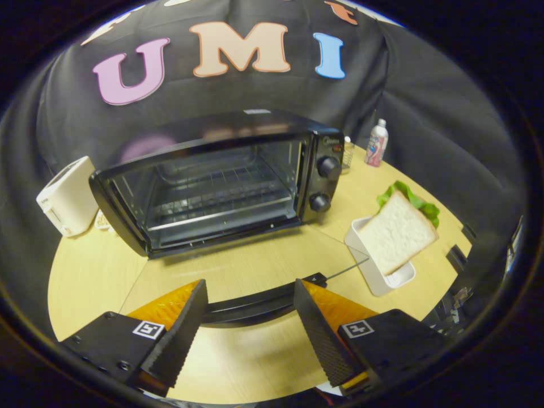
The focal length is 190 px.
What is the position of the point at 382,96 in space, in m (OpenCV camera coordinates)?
(0.647, -0.706, 0.738)

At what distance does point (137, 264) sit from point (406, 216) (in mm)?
462

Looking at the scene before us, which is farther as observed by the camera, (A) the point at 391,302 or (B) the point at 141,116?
(B) the point at 141,116

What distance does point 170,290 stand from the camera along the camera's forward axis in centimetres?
22.8

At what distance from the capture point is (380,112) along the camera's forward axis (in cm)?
81.8

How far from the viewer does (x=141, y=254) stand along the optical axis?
0.23 m

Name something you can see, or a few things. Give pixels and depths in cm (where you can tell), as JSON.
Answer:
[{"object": "bottle", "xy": [377, 143], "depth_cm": 53.1}, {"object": "white tray", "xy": [381, 283], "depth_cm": 22.2}, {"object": "small glass", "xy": [347, 153]}, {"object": "wooden table", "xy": [82, 277]}, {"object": "white toaster", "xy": [68, 195]}, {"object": "toaster oven", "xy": [224, 181]}]

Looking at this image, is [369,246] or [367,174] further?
[367,174]

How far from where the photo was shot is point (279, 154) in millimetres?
324

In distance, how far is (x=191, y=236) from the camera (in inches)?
10.87

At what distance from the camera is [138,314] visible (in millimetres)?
65

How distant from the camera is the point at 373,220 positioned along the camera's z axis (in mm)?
296

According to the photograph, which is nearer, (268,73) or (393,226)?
(393,226)

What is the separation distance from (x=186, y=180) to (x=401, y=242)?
1.501ft

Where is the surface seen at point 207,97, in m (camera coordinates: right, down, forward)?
(-0.217, -0.441, 0.529)

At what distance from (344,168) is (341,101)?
473mm

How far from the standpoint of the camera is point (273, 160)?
0.36 metres

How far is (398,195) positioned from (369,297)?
19.4cm
